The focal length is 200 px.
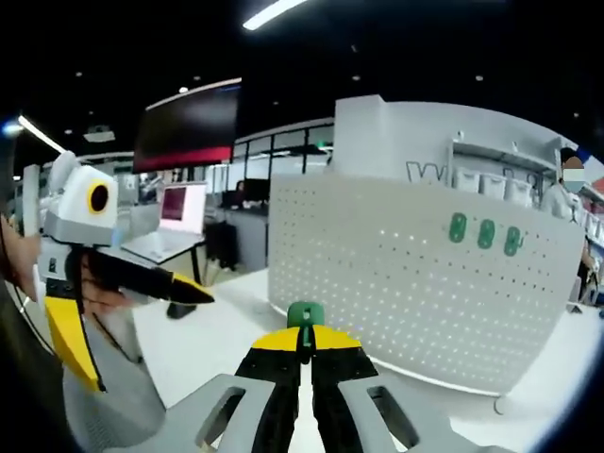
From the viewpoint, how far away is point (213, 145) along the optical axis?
2.003ft

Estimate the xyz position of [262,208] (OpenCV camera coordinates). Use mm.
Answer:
(-647, -388, 2971)

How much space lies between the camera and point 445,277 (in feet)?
0.85

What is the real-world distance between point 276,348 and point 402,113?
3125 mm

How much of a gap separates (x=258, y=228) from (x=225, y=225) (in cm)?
56.8

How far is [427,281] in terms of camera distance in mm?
280

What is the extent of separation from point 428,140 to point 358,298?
106.38 inches

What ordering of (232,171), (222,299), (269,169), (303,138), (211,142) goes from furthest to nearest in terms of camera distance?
1. (232,171)
2. (269,169)
3. (303,138)
4. (211,142)
5. (222,299)

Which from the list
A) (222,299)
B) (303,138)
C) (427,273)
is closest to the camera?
(427,273)

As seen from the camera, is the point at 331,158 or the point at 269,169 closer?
the point at 331,158

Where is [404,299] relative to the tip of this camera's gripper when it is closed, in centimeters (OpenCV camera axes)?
(16.3, 6.1, 18.2)

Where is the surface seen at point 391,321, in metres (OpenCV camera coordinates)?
(0.162, 0.166, 0.329)

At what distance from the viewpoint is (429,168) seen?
7.106 feet

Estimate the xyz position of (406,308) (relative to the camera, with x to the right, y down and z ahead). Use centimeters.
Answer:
(18.0, 13.3, 30.7)

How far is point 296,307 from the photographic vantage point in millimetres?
123

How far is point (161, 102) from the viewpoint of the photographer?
22.96 inches

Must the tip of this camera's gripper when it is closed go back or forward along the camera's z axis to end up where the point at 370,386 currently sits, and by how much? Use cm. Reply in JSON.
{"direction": "back", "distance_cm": 7.8}

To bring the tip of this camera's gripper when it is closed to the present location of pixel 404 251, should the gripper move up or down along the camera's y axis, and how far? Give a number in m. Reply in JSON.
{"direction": "up", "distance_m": 0.026}

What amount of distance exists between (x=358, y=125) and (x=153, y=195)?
4350mm

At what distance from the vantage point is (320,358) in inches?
2.87

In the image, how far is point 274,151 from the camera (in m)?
4.51

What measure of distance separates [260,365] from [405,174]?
2.85 m

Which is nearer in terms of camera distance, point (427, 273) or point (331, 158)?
point (427, 273)

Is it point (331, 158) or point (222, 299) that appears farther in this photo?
point (331, 158)

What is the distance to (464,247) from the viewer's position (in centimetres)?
23.5

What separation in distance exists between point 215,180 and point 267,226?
4.65 metres

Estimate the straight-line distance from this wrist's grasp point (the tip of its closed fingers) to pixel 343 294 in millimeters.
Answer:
283
